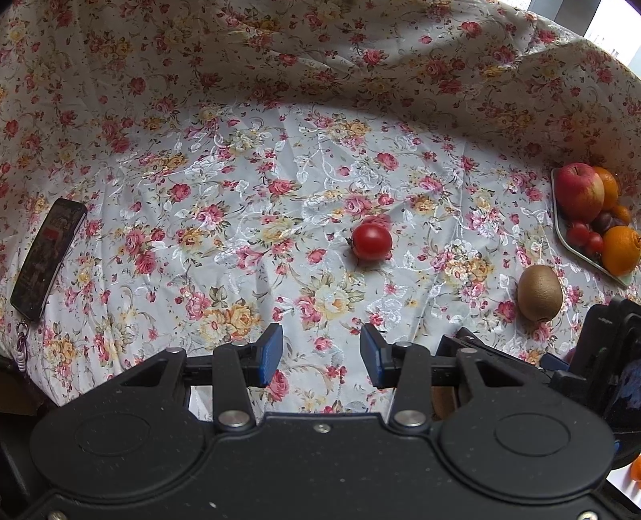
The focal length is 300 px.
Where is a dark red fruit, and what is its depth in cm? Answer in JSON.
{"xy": [370, 239], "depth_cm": 25.2}
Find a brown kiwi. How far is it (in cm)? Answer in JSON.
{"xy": [539, 295], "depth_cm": 22.1}
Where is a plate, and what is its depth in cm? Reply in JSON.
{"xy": [559, 223], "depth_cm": 29.1}
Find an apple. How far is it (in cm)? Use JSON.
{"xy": [571, 197], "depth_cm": 26.5}
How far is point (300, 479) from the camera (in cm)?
4.4
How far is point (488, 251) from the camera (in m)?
0.276
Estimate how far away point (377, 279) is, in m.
0.264
